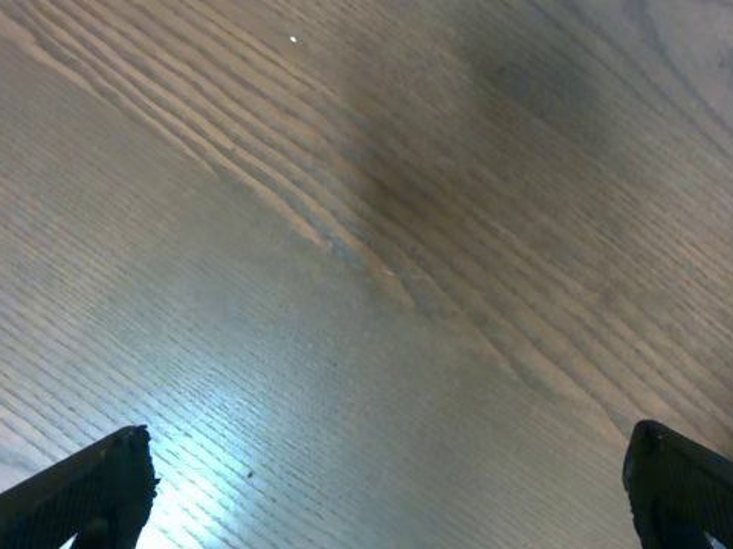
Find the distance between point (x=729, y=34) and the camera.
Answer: Roughly 31.6 cm
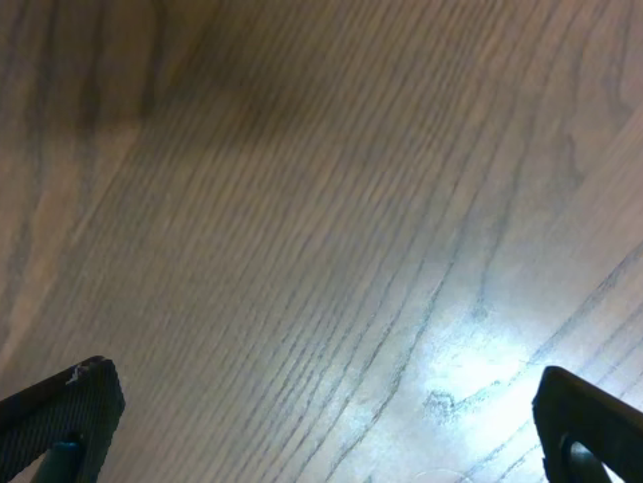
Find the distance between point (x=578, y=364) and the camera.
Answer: Roughly 21.5 cm
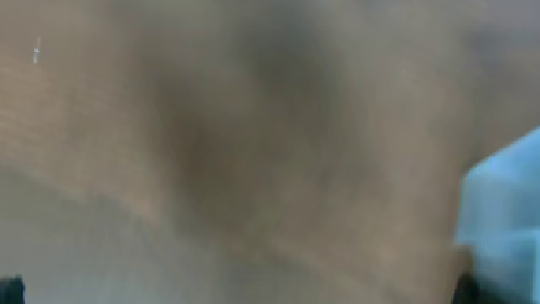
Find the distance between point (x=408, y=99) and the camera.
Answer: Roughly 39.5 cm
